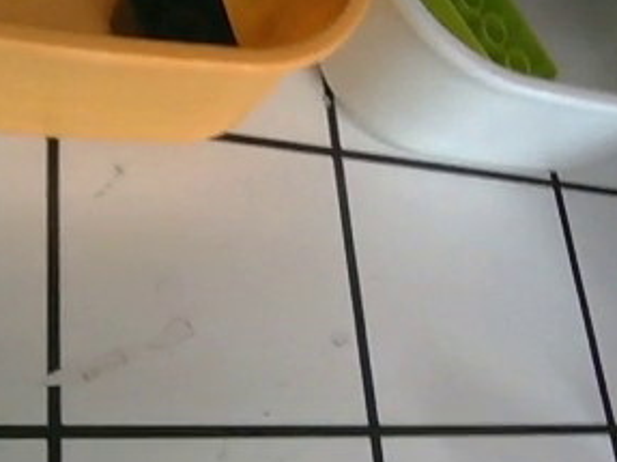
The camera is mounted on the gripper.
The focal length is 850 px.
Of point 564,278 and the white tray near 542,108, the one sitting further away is point 564,278.
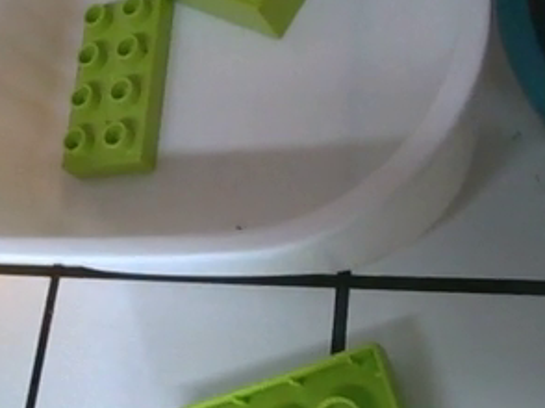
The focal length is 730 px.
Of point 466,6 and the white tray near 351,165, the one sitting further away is the white tray near 351,165.
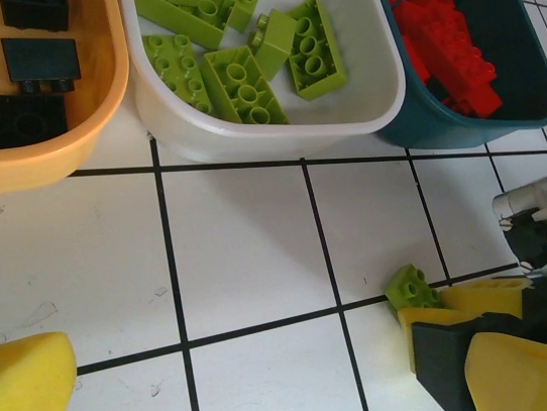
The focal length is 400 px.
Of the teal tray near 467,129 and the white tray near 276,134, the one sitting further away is the teal tray.
